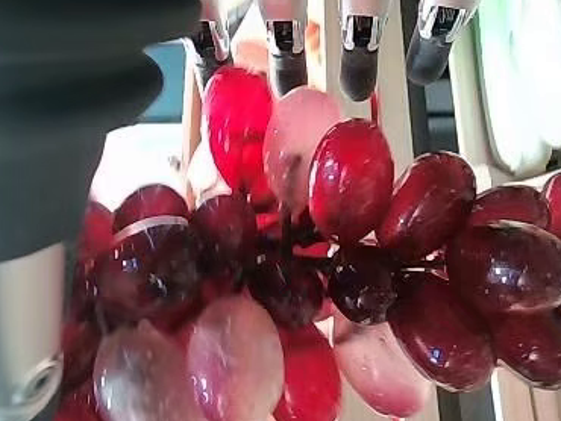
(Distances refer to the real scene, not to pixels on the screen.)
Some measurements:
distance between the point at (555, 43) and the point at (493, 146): 12.1 centimeters.
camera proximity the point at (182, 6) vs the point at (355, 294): The point at (182, 6).
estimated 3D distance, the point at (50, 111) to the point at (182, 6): 2.1 centimeters.
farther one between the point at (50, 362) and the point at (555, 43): The point at (555, 43).
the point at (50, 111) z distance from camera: 5.8 centimeters.
